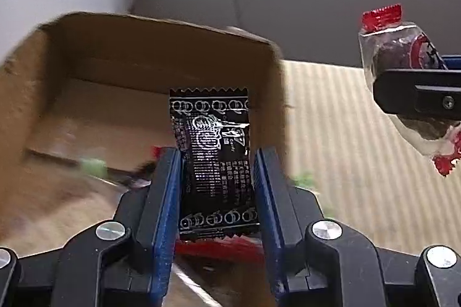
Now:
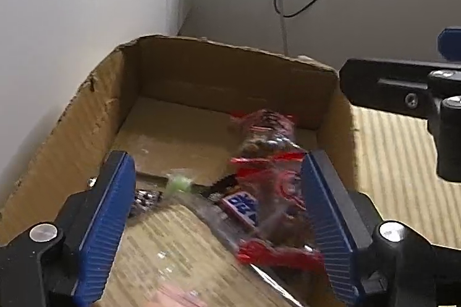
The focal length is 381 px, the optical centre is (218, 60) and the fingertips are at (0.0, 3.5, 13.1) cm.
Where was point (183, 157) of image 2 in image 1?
[108, 141]
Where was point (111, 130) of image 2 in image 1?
[35, 114]
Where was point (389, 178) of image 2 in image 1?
[334, 157]
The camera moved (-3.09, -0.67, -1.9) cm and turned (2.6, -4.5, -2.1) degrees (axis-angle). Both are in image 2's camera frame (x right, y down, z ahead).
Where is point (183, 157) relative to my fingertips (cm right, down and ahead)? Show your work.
Match in image 1: (108, 141)
Lens distortion: too large to triangulate
Depth ≈ 26.6 cm
Right of the camera = (x - centre x) * depth / focal length = (183 - 218) * 26.6 / 381 = -2.4 cm
Down from the camera = (y - centre y) * depth / focal length = (157 - 60) * 26.6 / 381 = 6.8 cm
From the fingertips = (right, down, depth) - fingertips = (-2.4, 6.8, 26.6) - (0.0, 3.5, 13.1) = (-2.4, 3.3, 13.5) cm
Between the fingers? no
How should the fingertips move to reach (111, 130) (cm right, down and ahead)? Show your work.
Match in image 1: (35, 114)
Lens distortion: too large to triangulate
Depth ≈ 26.8 cm
Right of the camera ≈ -7.8 cm
Down from the camera ≈ 5.1 cm
From the fingertips = (right, down, depth) - fingertips = (-7.8, 5.1, 26.8) - (0.0, 3.5, 13.1) = (-7.8, 1.6, 13.7) cm
Between the fingers? no
